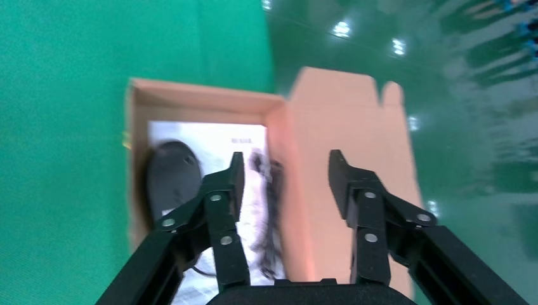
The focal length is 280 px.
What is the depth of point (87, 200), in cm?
24.4
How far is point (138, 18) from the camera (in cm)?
31.1
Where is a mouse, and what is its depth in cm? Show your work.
Location: (171, 177)
Edge pixels: (145, 191), (197, 158)
Span in pixels = √((197 - 145)² + (191 - 158)²) = 62 px
True span ≈ 5.9 cm
Depth = focal length × true span / span in pixels = 280 × 5.9 / 62 = 26.6 cm
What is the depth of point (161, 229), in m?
0.098
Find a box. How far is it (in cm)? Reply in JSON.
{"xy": [203, 98], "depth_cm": 30.2}
